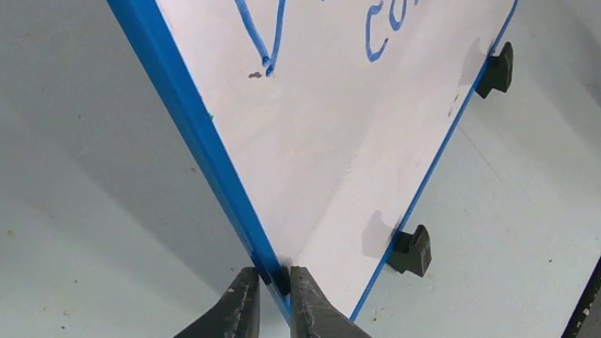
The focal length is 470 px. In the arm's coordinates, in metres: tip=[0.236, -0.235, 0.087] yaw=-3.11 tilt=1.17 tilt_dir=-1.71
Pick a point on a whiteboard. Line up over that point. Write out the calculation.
Whiteboard: at (312, 55)
Spot straight below the gripper: (274, 278)
Offset right in the image ≈ -0.006 m, ignoring height (the point only appears right of the landing spot because of the viewpoint)
Offset up in the image ≈ 0.051 m
Image right, in the arm's axes = (cos(yaw), sin(yaw)) = (cos(-3.11), sin(-3.11)) = (-1.000, -0.032)
Image up, in the arm's axes = (-sin(yaw), cos(yaw)) = (0.032, -1.000)
Move = offset right × image right + offset up × image up = -0.006 × (-1.000, -0.032) + 0.051 × (0.032, -1.000) = (0.008, -0.051) m
Target = tip + move = (0.236, -0.235) + (0.008, -0.051) = (0.244, -0.286) m
Length of the move = √(0.008² + (-0.051)²) = 0.052 m
Already lined up (within 0.02 m)? 0.052 ≥ 0.02, so no
